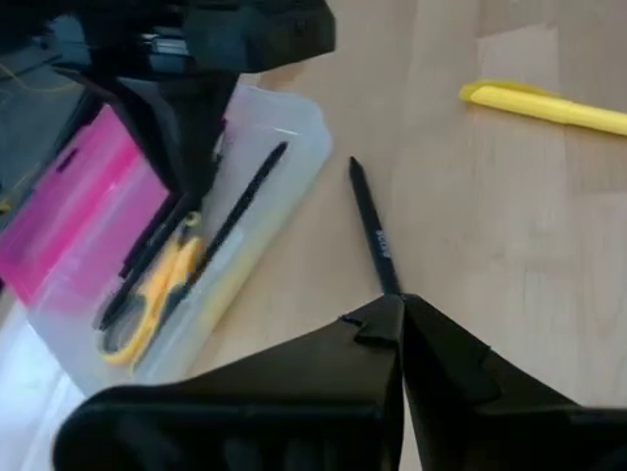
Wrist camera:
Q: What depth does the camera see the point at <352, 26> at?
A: About 35.5 centimetres
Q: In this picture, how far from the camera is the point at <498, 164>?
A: About 22.6 centimetres
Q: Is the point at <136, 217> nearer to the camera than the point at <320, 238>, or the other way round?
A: The point at <320, 238>
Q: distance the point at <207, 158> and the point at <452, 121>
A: About 14.8 centimetres
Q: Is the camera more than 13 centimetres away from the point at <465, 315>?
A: Yes
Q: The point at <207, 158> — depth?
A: About 23.3 centimetres
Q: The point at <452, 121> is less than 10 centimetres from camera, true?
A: No
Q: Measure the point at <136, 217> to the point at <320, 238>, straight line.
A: About 15.5 centimetres
